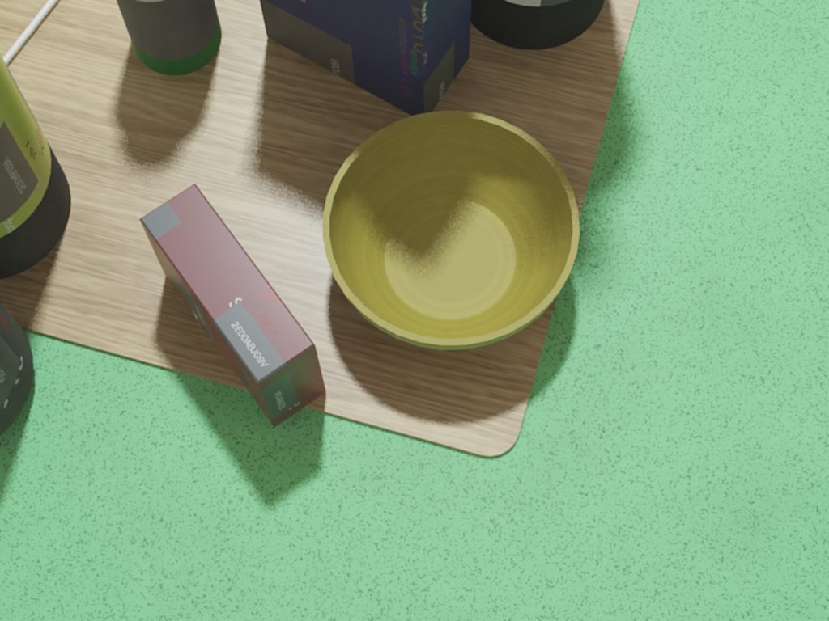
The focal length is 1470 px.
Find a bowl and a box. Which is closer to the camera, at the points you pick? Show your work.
Bowl: at (451, 230), depth ≈ 69.6 cm
Box: at (235, 305), depth ≈ 61.8 cm
Comparison: 61.8 < 69.6
Answer: box
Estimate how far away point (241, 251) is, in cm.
62.6
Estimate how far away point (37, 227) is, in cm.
67.5
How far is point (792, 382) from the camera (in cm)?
67.4
